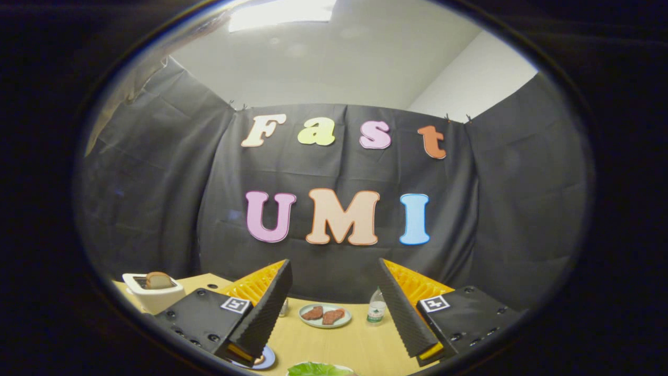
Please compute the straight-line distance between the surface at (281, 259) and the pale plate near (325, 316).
0.40 metres.

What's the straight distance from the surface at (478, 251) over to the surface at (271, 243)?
1.15 metres.

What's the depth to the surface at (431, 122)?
1.01 metres.

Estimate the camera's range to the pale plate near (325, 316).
0.48 metres.

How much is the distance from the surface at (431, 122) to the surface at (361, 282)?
1.25 metres.

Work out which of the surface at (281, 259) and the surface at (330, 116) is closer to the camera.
The surface at (281, 259).

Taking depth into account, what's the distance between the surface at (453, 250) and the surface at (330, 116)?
1.19 metres.

